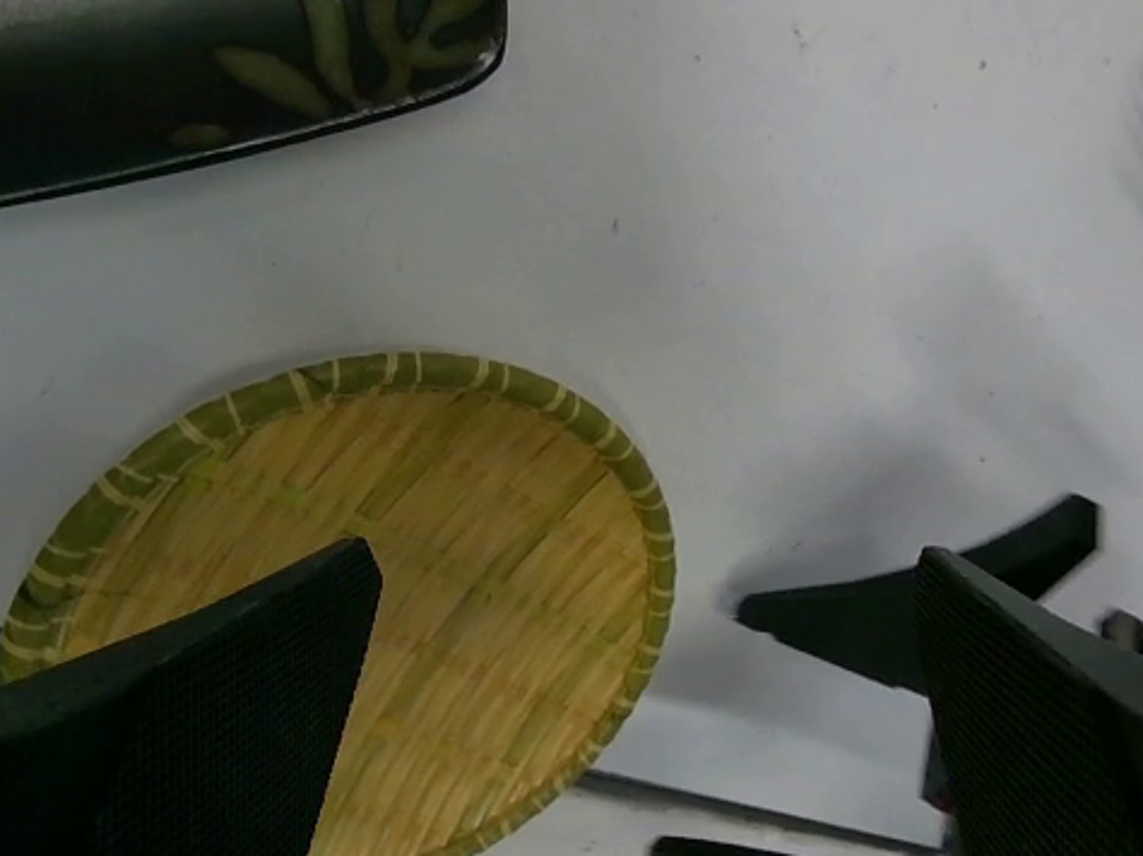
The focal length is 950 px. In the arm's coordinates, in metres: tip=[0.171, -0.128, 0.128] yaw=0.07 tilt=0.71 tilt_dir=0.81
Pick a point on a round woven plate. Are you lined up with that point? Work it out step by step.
Round woven plate: pixel (506, 506)
Going straight down, the gripper lands at: (430, 365)
Gap right in the image: about 0.021 m
Gap up in the image: about -0.049 m
Image right, in the arm's axes = (cos(yaw), sin(yaw)) = (cos(0.07), sin(0.07)) = (0.998, 0.070)
Image up, in the arm's axes = (-sin(yaw), cos(yaw)) = (-0.070, 0.998)
Move = gap right * image right + gap up * image up = 0.021 * (0.998, 0.070) + (-0.049) * (-0.070, 0.998) = (0.024, -0.047) m
Goal = tip + move = (0.171, -0.128) + (0.024, -0.047) = (0.195, -0.175) m
Length of the move = sqrt(0.024^2 + (-0.047)^2) = 0.053 m
Lined up (within 0.02 m)? 0.053 >= 0.02, so no
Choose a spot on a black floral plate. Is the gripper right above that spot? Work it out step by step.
Black floral plate: pixel (128, 20)
Going straight down, the gripper lands at: (430, 365)
Gap right in the image: about -0.050 m
Gap up in the image: about 0.078 m
Image right, in the arm's axes = (cos(yaw), sin(yaw)) = (cos(0.07), sin(0.07)) = (0.998, 0.070)
Image up, in the arm's axes = (-sin(yaw), cos(yaw)) = (-0.070, 0.998)
Move = gap right * image right + gap up * image up = -0.050 * (0.998, 0.070) + 0.078 * (-0.070, 0.998) = (-0.055, 0.074) m
Goal = tip + move = (0.171, -0.128) + (-0.055, 0.074) = (0.116, -0.054) m
Length of the move = sqrt((-0.055)^2 + 0.074^2) = 0.092 m
Lined up (within 0.02 m)? 0.092 >= 0.02, so no
